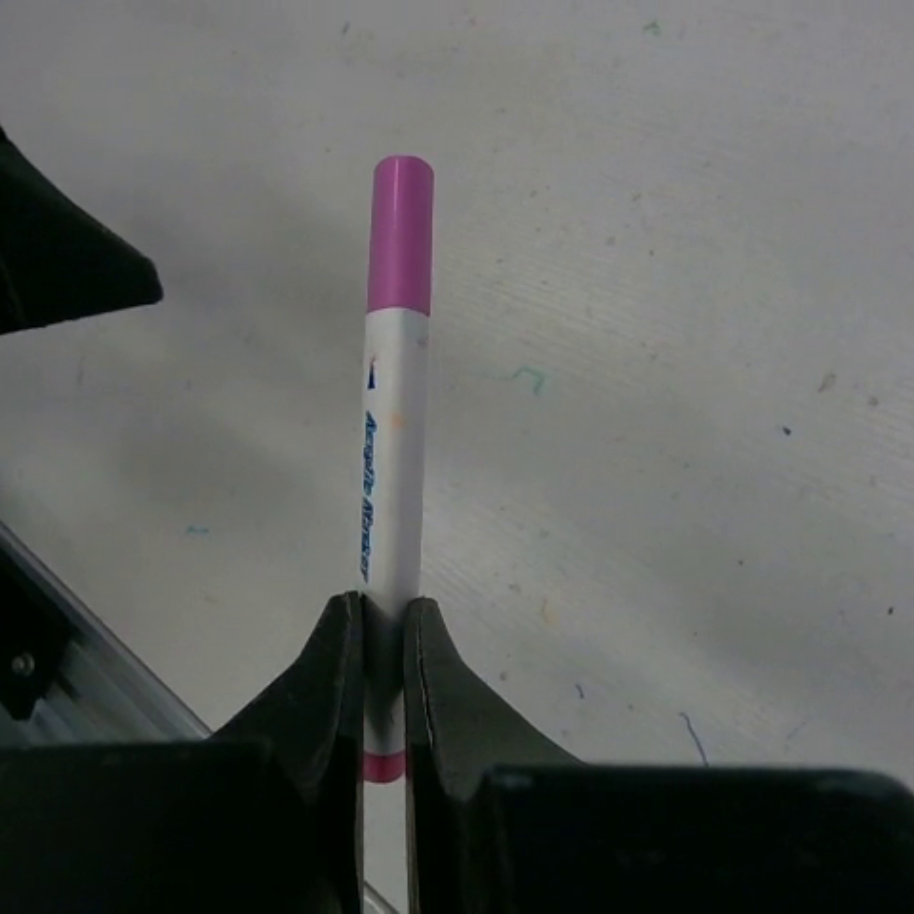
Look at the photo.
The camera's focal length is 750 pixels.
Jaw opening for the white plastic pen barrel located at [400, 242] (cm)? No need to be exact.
Looks like 1 centimeter.
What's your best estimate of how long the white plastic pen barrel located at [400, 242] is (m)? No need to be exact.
My estimate is 0.12 meters.
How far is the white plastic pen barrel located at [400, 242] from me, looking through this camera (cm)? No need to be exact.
Its depth is about 14 centimeters.
